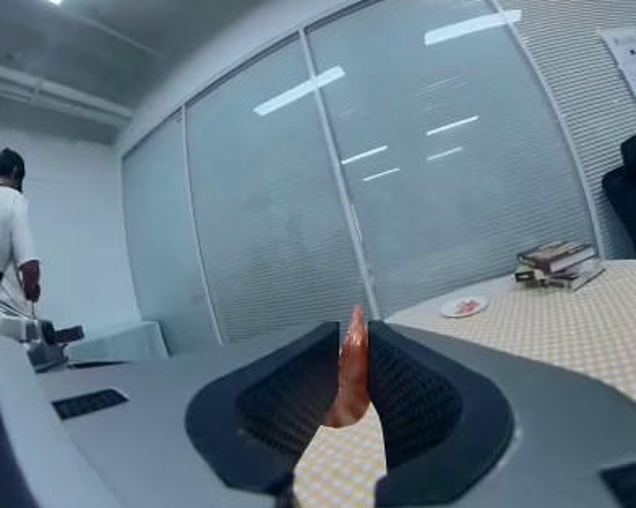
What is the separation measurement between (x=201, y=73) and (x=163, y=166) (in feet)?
2.602

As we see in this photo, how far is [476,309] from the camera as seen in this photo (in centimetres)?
65.5

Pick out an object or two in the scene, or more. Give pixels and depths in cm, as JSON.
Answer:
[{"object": "plate", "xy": [463, 307], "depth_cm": 70.7}]

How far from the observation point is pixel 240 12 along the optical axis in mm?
1299

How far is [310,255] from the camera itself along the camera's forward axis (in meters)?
1.279

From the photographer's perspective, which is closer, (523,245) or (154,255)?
(523,245)

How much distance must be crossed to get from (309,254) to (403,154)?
2.233 feet

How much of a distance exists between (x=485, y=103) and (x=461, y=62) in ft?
0.811

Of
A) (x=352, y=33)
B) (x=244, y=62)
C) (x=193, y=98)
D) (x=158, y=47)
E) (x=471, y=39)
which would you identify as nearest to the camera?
(x=471, y=39)

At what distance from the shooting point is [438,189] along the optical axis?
3.196 feet

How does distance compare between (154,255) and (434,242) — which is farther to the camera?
(154,255)

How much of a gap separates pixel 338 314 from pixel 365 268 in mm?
285

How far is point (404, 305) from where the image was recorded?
111.6 centimetres

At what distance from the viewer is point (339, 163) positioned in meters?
1.147

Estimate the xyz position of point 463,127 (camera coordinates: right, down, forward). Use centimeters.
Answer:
(64.7, -55.1, 87.8)

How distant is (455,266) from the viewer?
994mm

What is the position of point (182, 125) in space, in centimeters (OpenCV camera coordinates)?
(-107.1, -92.8, 162.0)

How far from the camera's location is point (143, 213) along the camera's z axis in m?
1.930
